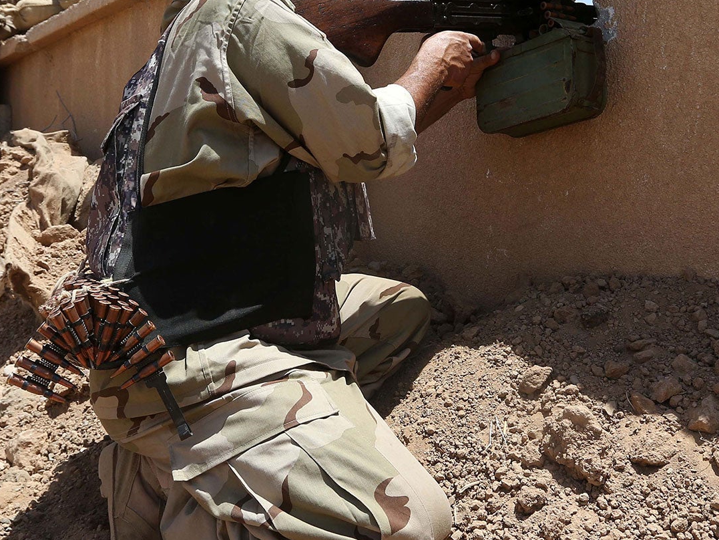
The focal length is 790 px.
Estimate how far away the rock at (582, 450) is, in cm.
168.7
